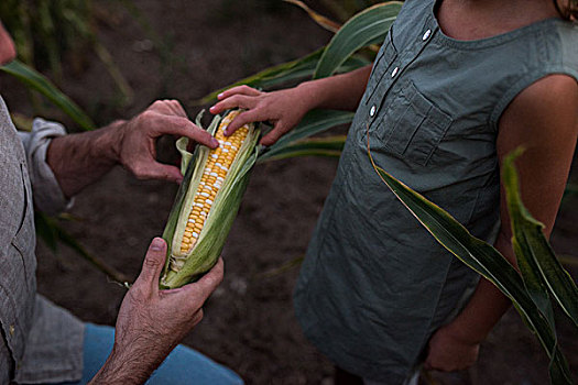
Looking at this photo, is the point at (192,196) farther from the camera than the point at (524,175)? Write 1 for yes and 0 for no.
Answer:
1
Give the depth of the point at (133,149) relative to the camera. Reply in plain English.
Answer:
The depth is 1053 mm.
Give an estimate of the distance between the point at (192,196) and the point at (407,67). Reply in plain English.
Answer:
About 281 mm.
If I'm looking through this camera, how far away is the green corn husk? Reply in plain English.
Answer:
966 mm or so.
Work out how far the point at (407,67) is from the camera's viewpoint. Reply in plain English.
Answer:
911 mm from the camera.
